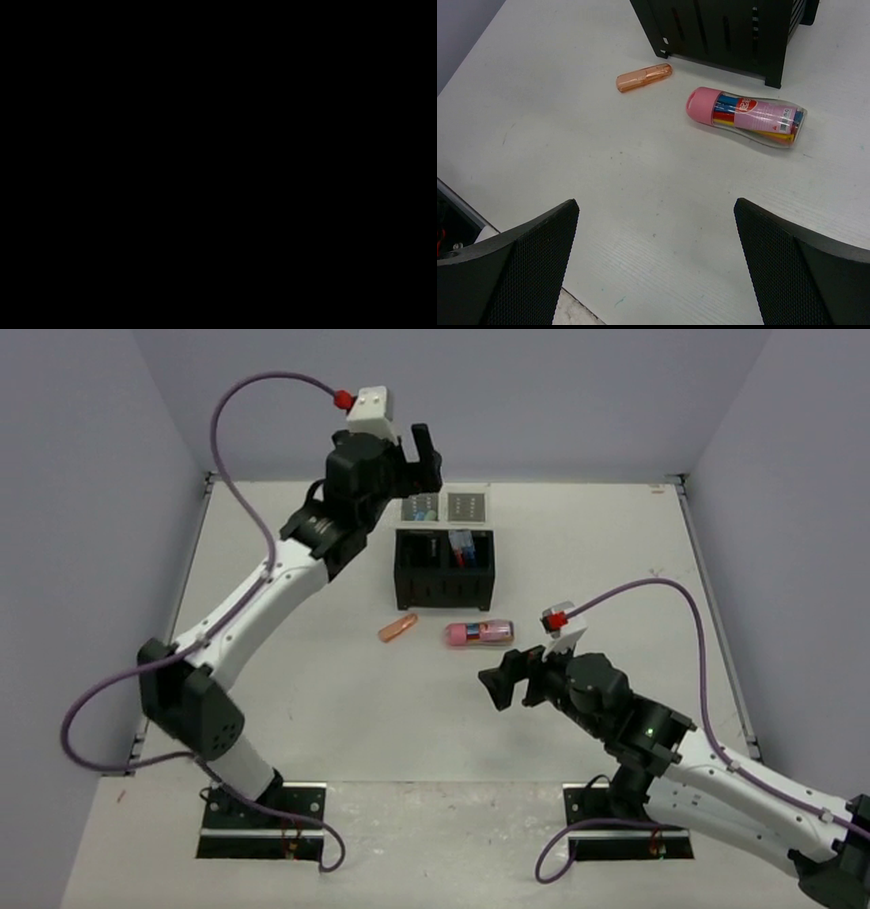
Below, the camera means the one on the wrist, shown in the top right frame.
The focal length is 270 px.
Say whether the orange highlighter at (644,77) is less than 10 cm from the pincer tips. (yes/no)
No.
